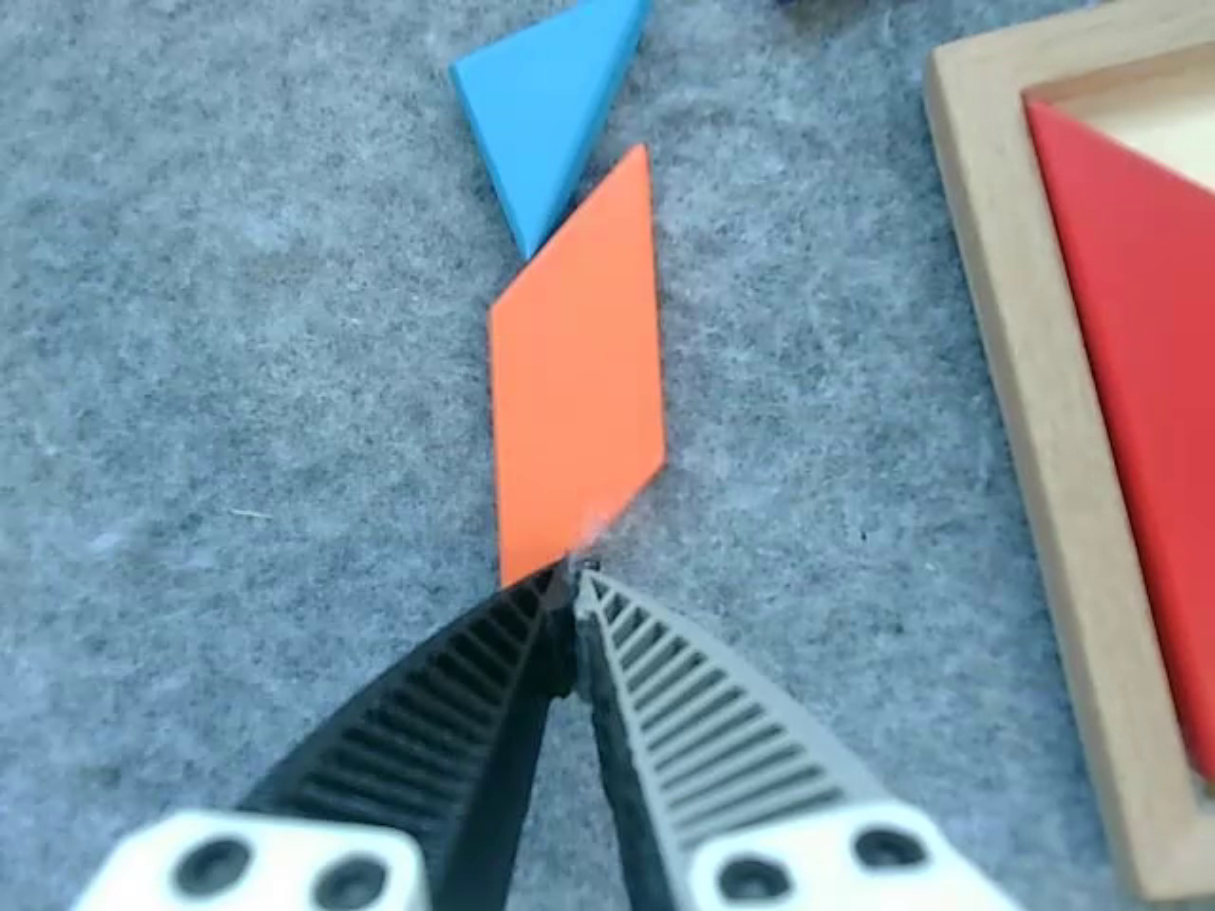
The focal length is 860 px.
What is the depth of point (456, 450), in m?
0.134
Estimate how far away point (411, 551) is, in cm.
13.4
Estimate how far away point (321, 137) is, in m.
0.140
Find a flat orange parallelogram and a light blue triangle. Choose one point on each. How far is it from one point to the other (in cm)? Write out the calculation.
Flat orange parallelogram: pixel (579, 371), depth ≈ 12.4 cm
Light blue triangle: pixel (553, 107), depth ≈ 12.9 cm
Gap in the image plane ≈ 4.0 cm
Depth gap = 12.9 - 12.4 = 0.5 cm
Straight-line distance = √(gap in the image plane² + depth gap²) = √(4.0² + 0.5²) = 4.0 cm
